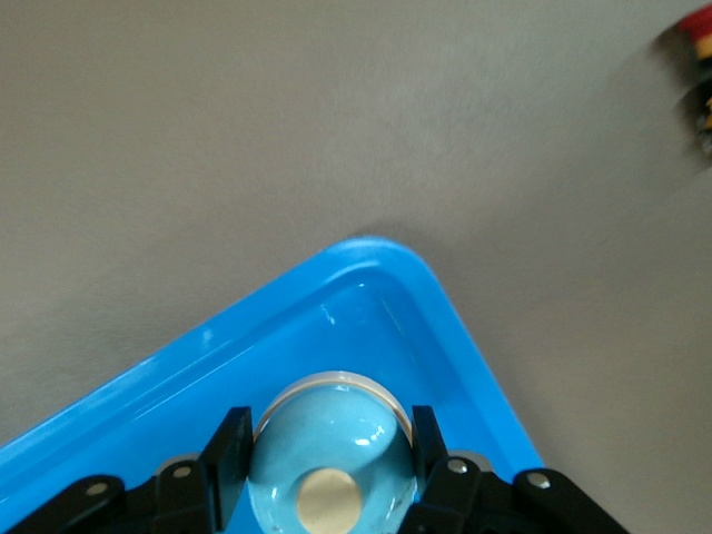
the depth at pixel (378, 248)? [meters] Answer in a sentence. It's 0.194 m away.
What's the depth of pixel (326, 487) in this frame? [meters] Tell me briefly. About 0.129 m.
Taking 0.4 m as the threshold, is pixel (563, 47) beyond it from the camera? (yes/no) No
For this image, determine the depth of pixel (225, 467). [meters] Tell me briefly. 0.125 m.
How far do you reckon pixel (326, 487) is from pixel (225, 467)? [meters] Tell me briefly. Just about 0.031 m.
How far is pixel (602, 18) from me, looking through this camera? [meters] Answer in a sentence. That's 0.232 m.
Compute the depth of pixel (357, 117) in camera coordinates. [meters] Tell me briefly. 0.221 m from the camera.
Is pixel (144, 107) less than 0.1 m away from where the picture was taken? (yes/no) No
